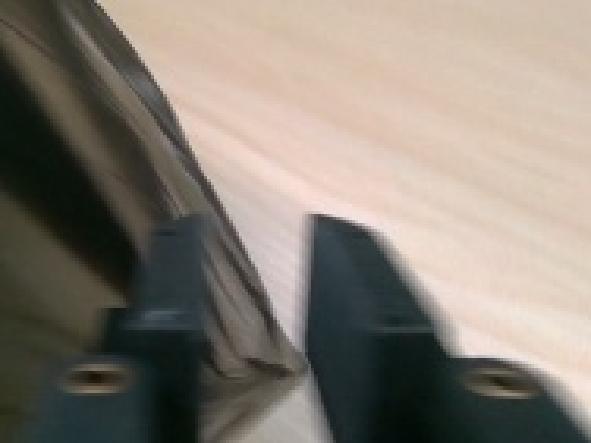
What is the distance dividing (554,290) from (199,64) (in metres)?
0.204

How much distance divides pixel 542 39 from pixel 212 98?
162 millimetres

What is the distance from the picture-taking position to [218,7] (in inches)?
15.50

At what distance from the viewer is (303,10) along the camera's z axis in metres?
0.385

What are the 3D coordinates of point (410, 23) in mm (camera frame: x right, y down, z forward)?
(58, -103, 369)

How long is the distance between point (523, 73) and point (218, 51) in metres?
0.150

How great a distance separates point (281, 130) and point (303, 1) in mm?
110

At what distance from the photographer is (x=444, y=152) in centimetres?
30.4

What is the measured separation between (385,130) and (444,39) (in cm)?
7.4

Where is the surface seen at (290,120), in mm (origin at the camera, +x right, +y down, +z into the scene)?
(-3, -47, 324)

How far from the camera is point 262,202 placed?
289 mm

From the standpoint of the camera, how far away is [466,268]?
263 mm

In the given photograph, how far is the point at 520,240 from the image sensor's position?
27.1 cm

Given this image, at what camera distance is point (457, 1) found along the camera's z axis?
14.92 inches

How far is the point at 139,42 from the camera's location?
0.375 metres

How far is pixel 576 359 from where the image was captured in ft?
0.774

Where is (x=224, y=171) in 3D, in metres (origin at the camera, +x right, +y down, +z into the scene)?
(-0.032, -0.022, 0.304)
